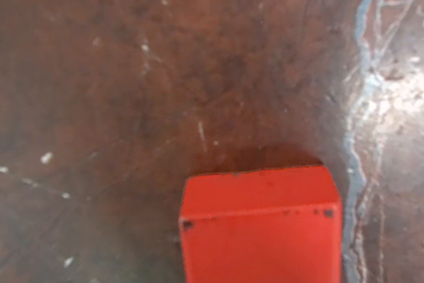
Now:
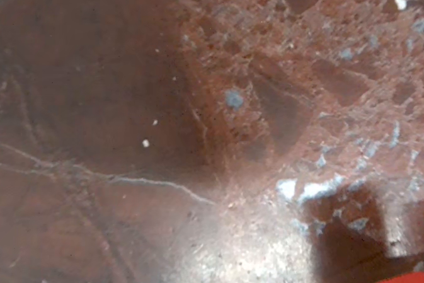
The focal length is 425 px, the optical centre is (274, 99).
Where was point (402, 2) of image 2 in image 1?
out of view
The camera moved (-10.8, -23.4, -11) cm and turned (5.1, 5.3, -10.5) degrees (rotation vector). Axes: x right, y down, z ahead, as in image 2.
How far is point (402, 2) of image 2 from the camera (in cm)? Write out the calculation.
In image 1: out of view, so can't triangulate
Depth ≈ 11.6 cm
